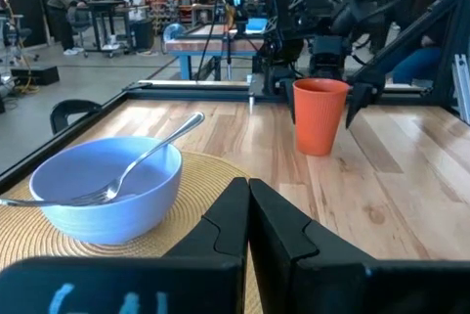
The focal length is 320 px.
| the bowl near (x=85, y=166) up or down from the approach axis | down |
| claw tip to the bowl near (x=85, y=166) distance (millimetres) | 339 |
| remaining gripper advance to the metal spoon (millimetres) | 239 |
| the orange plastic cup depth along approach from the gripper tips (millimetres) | 376 |
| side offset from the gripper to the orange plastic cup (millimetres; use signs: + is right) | 140 |
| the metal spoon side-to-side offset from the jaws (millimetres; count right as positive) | -151 |
